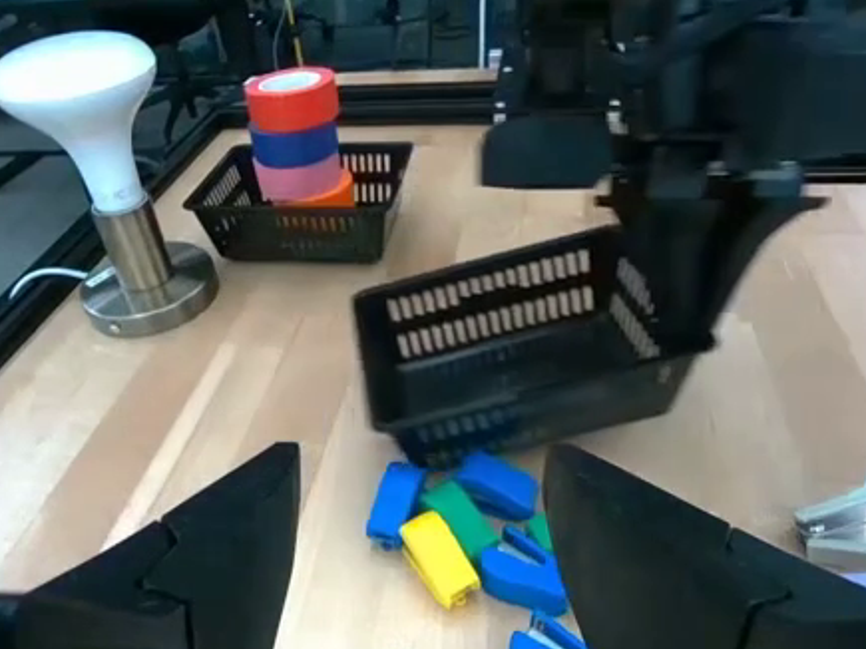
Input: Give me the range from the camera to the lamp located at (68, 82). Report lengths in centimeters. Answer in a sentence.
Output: From the lens, the lamp located at (68, 82) is about 35.9 centimeters away.
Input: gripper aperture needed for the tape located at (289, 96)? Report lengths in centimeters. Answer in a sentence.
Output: The span of the tape located at (289, 96) from edge to edge is 6.1 centimeters.
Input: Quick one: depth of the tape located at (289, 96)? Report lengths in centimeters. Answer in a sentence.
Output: The camera is separated from the tape located at (289, 96) by 42.7 centimeters.
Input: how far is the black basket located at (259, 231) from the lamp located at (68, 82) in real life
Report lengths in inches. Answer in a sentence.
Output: The estimated distance from the black basket located at (259, 231) to the lamp located at (68, 82) is 6.5 inches.
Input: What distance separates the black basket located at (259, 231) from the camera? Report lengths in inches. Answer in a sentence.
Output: The black basket located at (259, 231) sits 19.1 inches from the camera.
